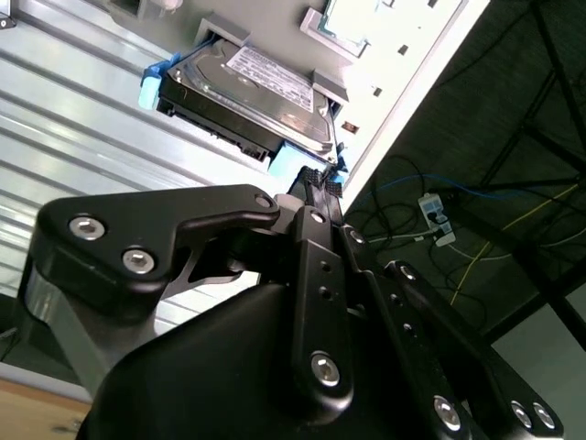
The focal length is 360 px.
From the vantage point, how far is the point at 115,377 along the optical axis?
0.055m

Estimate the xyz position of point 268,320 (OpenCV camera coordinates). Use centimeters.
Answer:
(-0.5, 2.2, 8.0)

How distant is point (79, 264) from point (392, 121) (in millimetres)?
317

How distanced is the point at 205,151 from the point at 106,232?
0.988ft

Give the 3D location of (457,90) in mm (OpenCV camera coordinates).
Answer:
(494, -381, 1071)

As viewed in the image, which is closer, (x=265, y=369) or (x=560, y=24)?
(x=265, y=369)

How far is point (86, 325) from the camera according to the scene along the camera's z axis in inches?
2.63

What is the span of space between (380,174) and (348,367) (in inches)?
48.02

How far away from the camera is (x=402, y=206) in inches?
51.37

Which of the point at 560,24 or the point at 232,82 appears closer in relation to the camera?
the point at 232,82

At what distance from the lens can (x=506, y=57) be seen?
101.4 centimetres

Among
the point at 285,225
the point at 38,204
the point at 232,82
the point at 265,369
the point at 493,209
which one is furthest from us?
the point at 493,209

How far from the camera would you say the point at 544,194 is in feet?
4.033

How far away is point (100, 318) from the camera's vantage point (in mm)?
69

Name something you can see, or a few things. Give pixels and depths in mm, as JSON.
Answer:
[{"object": "white label", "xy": [266, 77], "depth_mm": 240}]

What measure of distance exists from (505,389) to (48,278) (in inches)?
4.09

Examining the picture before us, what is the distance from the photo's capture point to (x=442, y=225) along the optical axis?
1.302 metres

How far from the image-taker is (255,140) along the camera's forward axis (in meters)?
0.192
